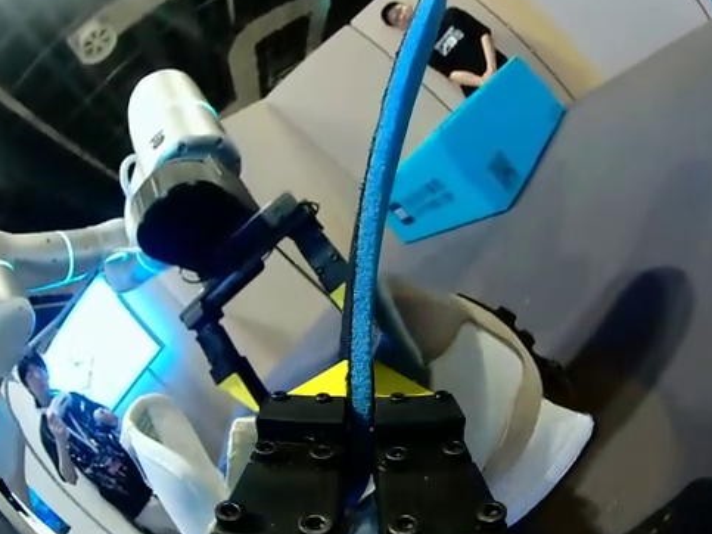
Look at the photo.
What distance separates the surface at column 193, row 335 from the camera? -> 1.77 meters
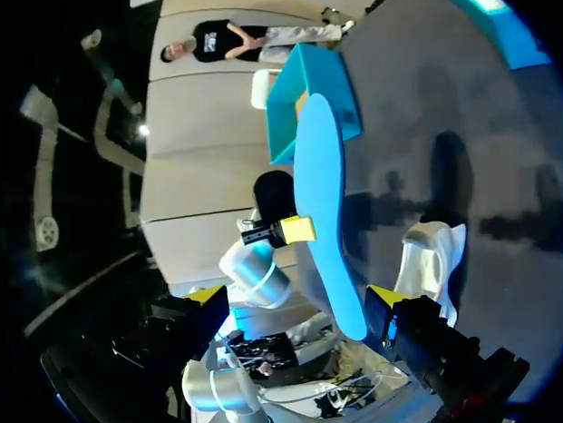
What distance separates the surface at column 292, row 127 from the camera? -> 0.76 meters
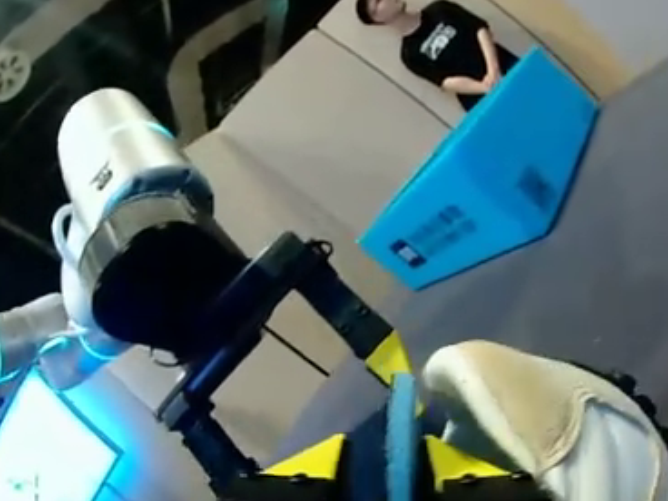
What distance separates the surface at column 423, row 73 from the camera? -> 1.85 meters
